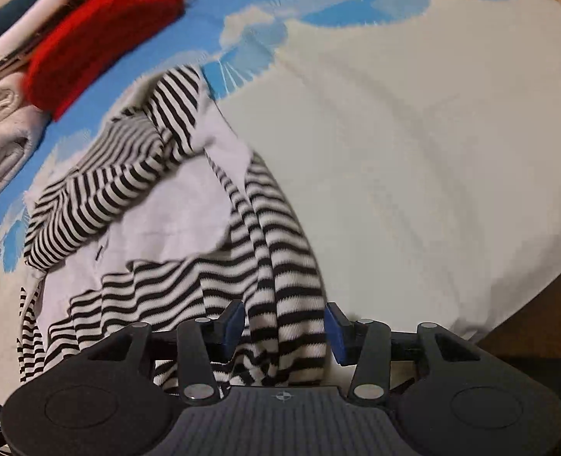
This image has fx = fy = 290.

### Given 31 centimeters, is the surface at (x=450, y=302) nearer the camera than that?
Yes.

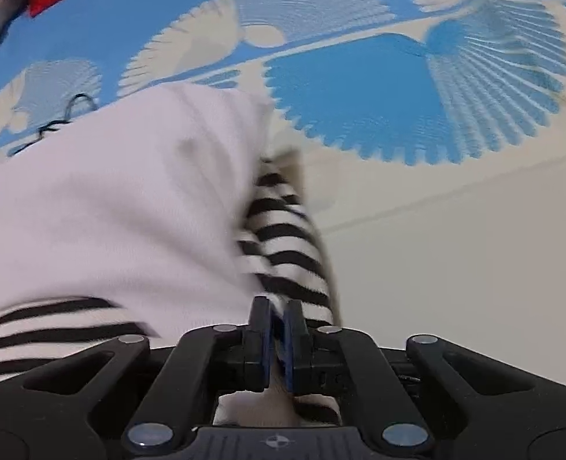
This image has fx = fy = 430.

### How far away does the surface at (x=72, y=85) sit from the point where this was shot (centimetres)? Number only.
41.7

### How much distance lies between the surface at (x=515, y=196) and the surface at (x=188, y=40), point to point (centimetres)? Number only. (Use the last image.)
33.7

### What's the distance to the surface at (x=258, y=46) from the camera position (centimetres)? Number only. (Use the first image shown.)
41.4

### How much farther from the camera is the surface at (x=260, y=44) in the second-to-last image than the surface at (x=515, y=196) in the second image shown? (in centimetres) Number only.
19.0

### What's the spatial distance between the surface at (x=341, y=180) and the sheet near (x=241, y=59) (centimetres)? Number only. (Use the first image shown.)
30.5

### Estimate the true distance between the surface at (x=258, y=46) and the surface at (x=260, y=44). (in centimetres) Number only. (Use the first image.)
0.7

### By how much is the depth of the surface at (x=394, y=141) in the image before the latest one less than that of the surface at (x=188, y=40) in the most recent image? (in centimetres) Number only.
14.3

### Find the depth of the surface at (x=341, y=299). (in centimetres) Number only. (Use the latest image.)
22.4

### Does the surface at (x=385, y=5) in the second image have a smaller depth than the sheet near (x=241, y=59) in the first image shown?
Yes.

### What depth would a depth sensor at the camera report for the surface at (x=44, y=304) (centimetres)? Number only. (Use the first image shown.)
34.7

